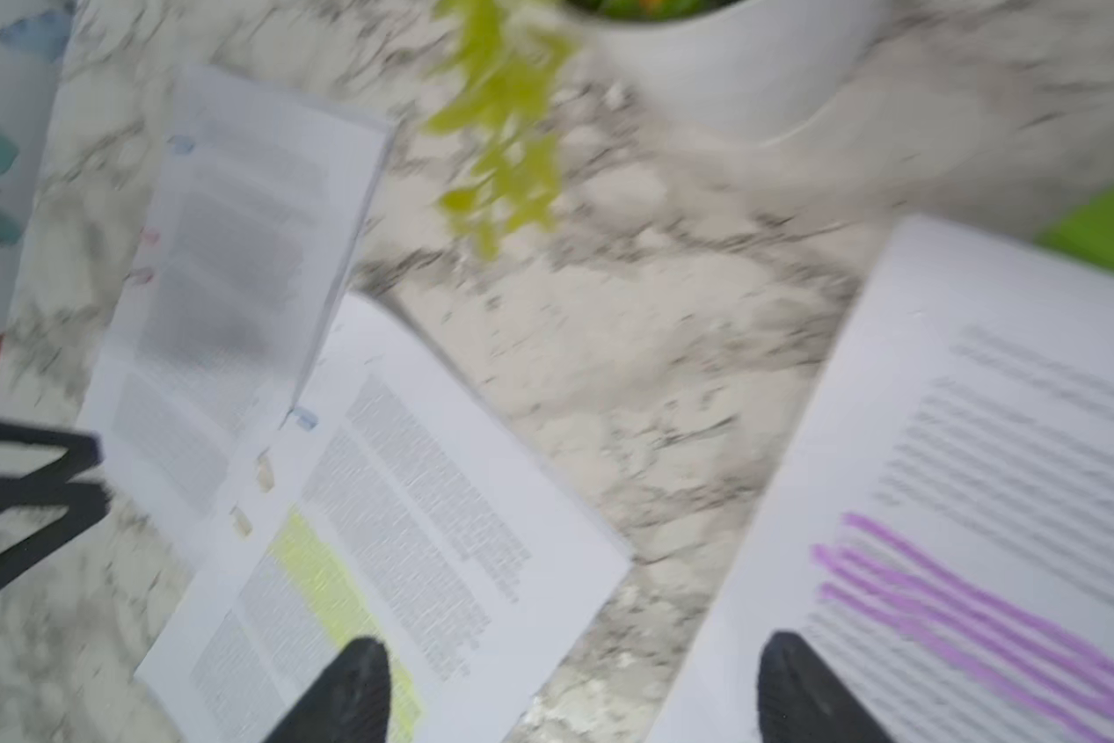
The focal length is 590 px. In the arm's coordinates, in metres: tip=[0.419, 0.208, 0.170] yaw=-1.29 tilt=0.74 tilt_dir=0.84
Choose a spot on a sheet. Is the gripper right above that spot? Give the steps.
Sheet: pixel (405, 530)
Going straight down, the gripper lands at: (738, 524)
Gap right in the image ~ -0.174 m
Gap up in the image ~ -0.016 m
Image right, in the arm's axes = (cos(yaw), sin(yaw)) = (cos(-1.29), sin(-1.29)) = (0.277, -0.961)
Image up, in the arm's axes = (-sin(yaw), cos(yaw)) = (0.961, 0.277)
Move = gap right * image right + gap up * image up = -0.174 * (0.277, -0.961) + (-0.016) * (0.961, 0.277) = (-0.064, 0.163) m
New position = tip + move = (0.419, 0.208) + (-0.064, 0.163) = (0.355, 0.371) m
Distance to move = sqrt((-0.064)**2 + 0.163**2) = 0.175 m
Lined up (within 0.02 m)? 0.175 >= 0.02, so no
